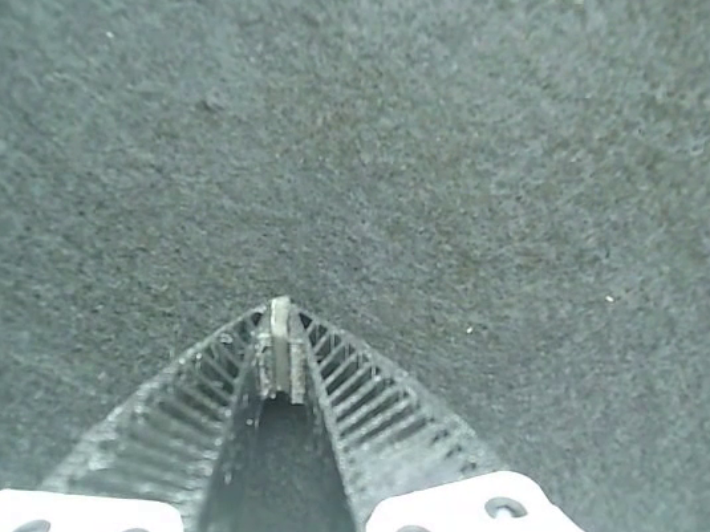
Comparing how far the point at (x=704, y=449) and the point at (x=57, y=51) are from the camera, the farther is the point at (x=704, y=449).
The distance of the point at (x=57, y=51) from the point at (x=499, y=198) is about 9.7 centimeters.
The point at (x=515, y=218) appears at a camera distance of 13.2 centimeters.
